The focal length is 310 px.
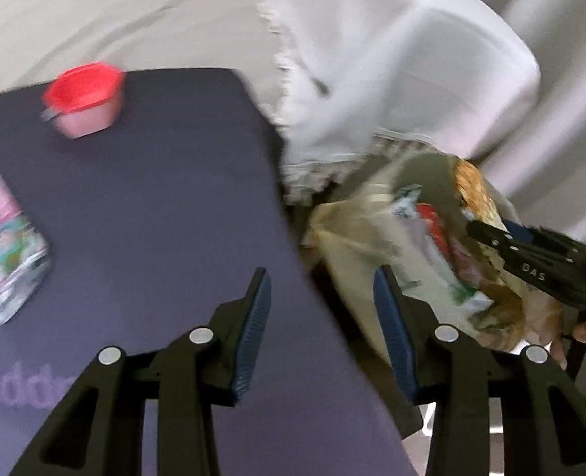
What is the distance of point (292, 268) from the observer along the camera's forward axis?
8.05 inches

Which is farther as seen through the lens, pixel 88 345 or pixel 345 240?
pixel 345 240

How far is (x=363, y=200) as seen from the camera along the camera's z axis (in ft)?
0.858

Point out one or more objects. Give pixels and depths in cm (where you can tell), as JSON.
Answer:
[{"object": "snack bag", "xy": [471, 187]}, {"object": "dark purple table", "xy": [146, 192], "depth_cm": 20.2}, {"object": "red lid", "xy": [85, 101]}, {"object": "bin", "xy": [344, 233], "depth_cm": 28.5}]

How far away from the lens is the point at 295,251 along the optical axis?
8.37 inches

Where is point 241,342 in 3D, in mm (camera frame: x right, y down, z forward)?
(-14, 29, 82)

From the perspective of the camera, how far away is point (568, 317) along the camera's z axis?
0.176 meters

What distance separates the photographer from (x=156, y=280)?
175 mm

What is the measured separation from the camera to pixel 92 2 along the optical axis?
1.110 feet

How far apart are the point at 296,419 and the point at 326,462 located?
0.033 m

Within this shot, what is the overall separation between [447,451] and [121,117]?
11.46 inches

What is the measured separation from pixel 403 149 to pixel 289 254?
1.000 feet

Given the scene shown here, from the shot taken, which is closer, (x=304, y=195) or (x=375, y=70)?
(x=375, y=70)

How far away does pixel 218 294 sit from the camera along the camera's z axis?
0.598 ft

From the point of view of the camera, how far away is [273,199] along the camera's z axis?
0.230 meters

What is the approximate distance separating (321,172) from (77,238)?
0.273 meters

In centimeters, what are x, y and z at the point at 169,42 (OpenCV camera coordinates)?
(-17.6, -25.8, 34.0)

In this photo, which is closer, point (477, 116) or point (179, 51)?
point (179, 51)
